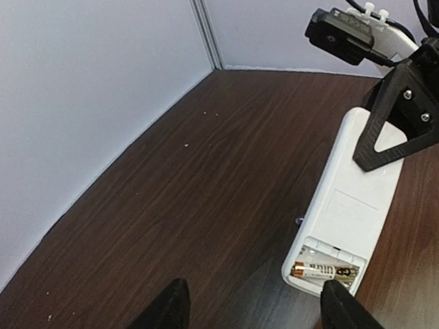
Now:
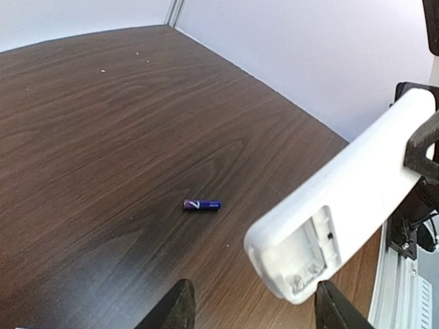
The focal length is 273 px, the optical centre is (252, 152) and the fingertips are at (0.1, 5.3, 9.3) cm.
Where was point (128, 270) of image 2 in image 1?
[270, 292]
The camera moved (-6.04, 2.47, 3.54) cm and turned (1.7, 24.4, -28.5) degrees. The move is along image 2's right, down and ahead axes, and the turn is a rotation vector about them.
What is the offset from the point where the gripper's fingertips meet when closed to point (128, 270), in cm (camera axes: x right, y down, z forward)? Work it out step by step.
Same point in image 1: (270, 292)
Lens distortion: too large to triangulate
Depth by eye ≈ 21.2 cm
Right of the camera ≈ -11.2 cm
Down from the camera ≈ 10.6 cm
From the fingertips = (right, down, depth) - fingertips = (-11.2, 10.6, 21.2) - (0.1, 5.3, 9.3) = (-11.3, 5.3, 11.9) cm
Would closing now pinch that exact spot? no
